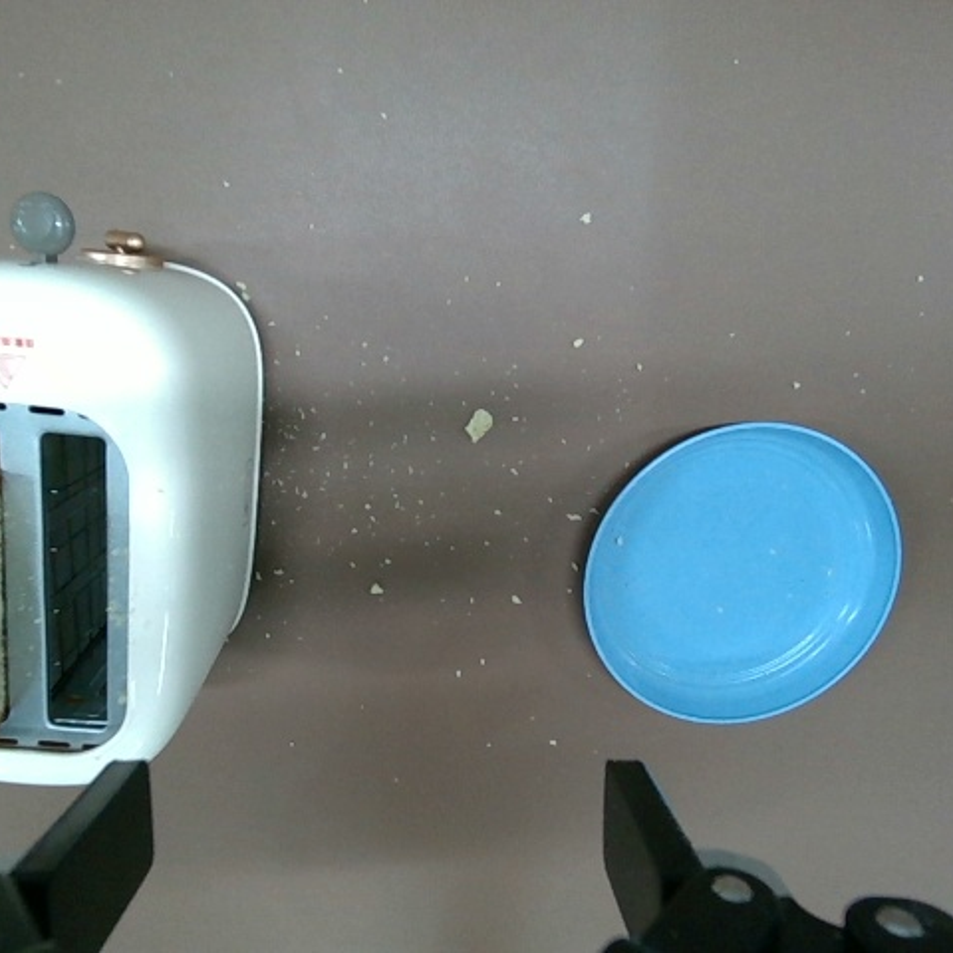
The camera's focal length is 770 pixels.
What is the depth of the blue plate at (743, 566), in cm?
47.0
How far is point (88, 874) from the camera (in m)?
0.123
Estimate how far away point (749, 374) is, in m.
0.461
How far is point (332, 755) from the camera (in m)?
0.518
